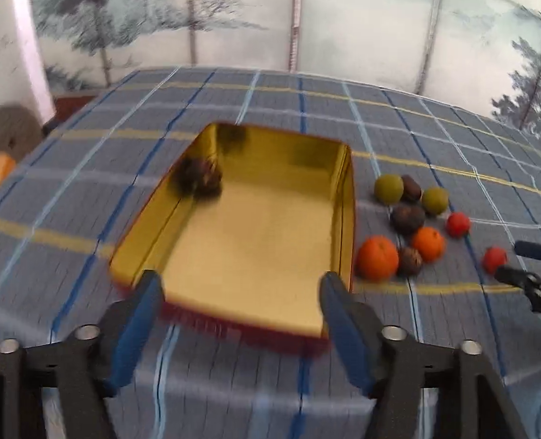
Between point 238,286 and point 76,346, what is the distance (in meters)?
0.189

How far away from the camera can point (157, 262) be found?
0.830ft

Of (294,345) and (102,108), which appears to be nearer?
(294,345)

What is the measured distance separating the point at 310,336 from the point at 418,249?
16.5cm

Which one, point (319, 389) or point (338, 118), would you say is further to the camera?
point (338, 118)

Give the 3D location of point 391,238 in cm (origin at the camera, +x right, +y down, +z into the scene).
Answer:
(13.3, 2.2, 29.7)

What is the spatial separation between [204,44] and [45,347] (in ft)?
4.182

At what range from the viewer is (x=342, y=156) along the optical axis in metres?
0.334

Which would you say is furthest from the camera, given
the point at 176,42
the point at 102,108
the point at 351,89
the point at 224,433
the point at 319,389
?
the point at 176,42

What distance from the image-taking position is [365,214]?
32.0 centimetres

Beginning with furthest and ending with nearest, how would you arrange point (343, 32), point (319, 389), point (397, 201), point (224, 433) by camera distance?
point (343, 32) > point (397, 201) > point (319, 389) > point (224, 433)

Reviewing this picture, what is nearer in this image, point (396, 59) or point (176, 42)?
point (396, 59)

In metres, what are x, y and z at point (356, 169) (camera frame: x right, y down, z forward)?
(0.119, -0.066, 0.379)

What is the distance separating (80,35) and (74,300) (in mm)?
1487

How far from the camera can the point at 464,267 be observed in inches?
10.74

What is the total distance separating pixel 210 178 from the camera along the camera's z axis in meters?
0.309

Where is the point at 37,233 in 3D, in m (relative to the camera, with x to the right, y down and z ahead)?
(-0.270, 0.022, 0.255)

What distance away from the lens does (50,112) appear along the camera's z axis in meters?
1.329

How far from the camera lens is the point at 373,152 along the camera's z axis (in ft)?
1.358

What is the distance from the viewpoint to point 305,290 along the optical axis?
24.9 centimetres

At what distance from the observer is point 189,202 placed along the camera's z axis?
31.1 cm

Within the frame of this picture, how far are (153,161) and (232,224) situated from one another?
157mm

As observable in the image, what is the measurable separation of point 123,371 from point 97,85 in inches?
64.58
